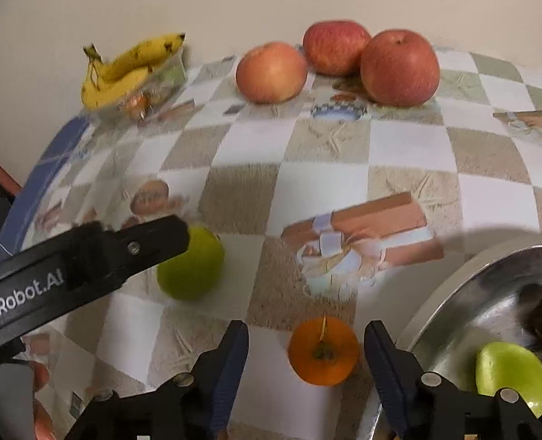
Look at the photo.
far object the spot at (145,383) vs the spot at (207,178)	the spot at (207,178)
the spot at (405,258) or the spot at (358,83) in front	the spot at (405,258)
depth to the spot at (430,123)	203 mm
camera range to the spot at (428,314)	107 mm
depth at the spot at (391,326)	137 mm
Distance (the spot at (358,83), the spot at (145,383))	339 mm
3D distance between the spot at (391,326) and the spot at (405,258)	42 mm
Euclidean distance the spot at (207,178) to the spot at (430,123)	199 mm
